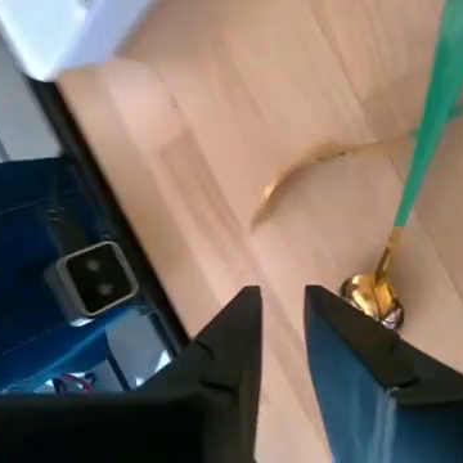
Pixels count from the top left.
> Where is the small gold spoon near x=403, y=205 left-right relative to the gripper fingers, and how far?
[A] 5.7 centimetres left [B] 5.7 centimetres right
[B]
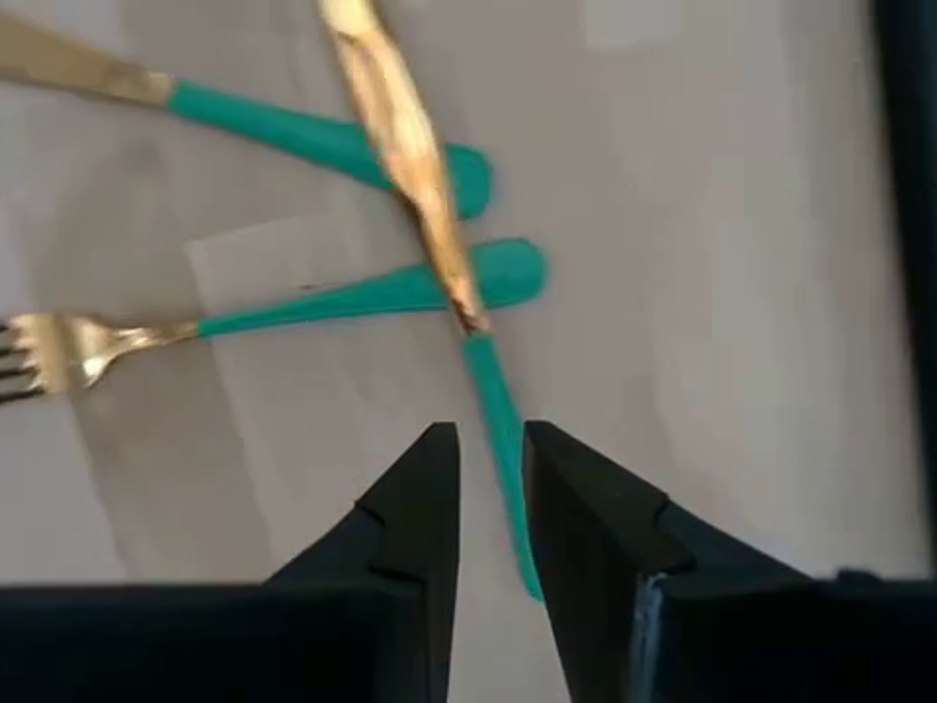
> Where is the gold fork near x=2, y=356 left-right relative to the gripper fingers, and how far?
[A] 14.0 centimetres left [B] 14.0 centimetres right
[A]
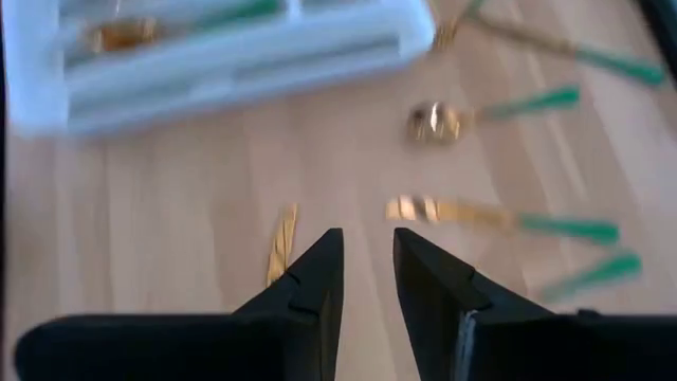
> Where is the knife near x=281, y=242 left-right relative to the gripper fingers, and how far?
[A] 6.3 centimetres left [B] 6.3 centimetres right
[A]
